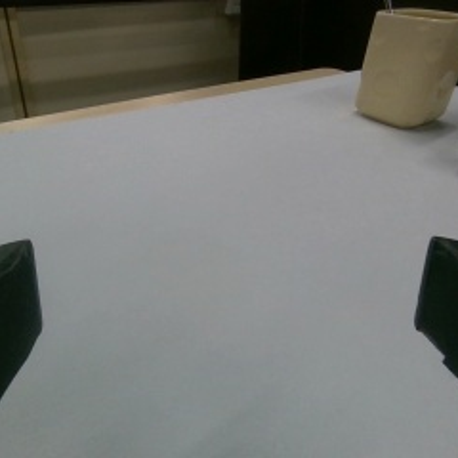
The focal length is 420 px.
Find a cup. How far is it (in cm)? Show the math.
Position in the image: (420, 39)
Endpoints: (367, 53), (456, 76)
Size in the image = √((456 − 367)² + (76 − 53)²) = 92 px
Actual size ≈ 9.3 cm
Distance = focal length × actual size / size in the image = 420 × 9.3 / 92 = 42.5 cm
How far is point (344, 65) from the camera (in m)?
1.361
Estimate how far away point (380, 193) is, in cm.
33.0
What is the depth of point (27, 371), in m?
0.186
